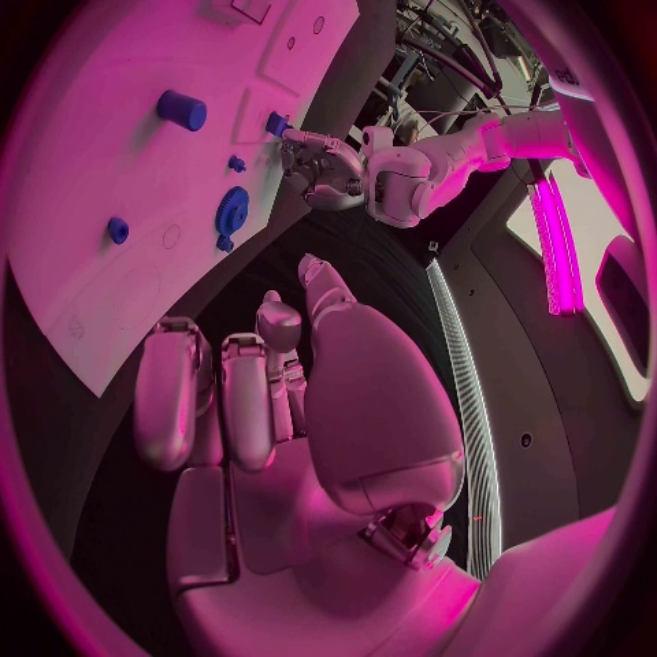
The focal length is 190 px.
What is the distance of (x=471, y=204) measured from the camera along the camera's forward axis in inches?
80.37

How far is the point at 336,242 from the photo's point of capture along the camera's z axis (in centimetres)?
145.0

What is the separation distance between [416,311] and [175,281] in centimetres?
187.8

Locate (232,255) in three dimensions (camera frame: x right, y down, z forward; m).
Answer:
(-0.176, -0.114, 0.321)

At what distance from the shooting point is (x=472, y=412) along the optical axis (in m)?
1.175

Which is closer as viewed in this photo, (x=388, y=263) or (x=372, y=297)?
(x=372, y=297)

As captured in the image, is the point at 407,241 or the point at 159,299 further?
the point at 407,241

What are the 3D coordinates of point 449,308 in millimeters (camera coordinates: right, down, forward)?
(1539, -195, 1936)

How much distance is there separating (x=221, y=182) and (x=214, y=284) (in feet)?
0.579

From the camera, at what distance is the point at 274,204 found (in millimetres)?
373

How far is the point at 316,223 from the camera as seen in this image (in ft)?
4.627

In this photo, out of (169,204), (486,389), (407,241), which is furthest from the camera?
(407,241)

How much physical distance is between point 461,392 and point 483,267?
1254 millimetres

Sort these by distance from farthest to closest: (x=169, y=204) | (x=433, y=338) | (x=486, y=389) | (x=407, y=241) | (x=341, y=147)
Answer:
(x=407, y=241), (x=433, y=338), (x=486, y=389), (x=341, y=147), (x=169, y=204)

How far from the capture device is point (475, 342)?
144.1 centimetres

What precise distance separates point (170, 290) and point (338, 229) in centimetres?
161.2

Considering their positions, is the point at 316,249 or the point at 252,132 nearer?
the point at 252,132

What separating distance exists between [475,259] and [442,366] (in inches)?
51.73

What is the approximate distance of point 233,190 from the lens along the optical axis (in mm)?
200

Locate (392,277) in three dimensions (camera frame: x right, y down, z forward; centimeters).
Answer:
(68.7, -41.1, 174.0)

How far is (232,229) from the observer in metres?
0.229

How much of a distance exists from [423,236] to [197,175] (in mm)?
3102

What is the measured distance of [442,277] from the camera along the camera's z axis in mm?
2256
